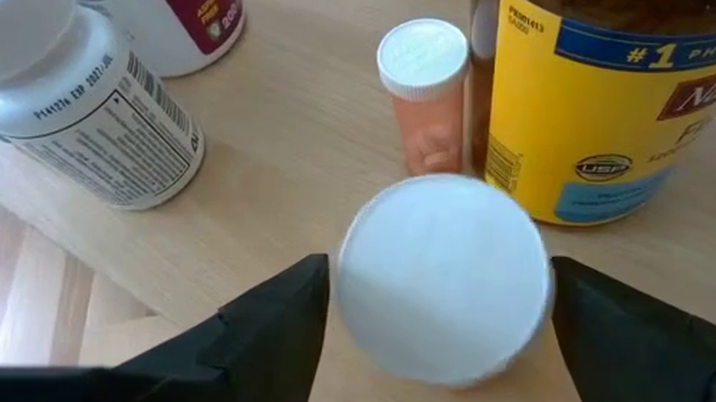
How much do I need to move up or down, in my own frame, to center the gripper on the white cap at (x=7, y=0), in centimeters?
Answer:
6.3 cm up
Find the left/right offset of the small orange bottle at (x=423, y=52) relative to the tips of the gripper. Use centimeters.
Answer:
0.5 cm left
Sideways, where's the white cap at (x=7, y=0) compared to the fingertips, in centimeters?
Answer:
12.6 cm left
Give me the range from the camera to the small orange bottle at (x=423, y=52). Use centimeters.
Answer:
14.0 cm
What's the forward offset of the white cap at (x=7, y=0) from the fingertips along the tool axis, in centimeters?
Answer:
4.9 cm
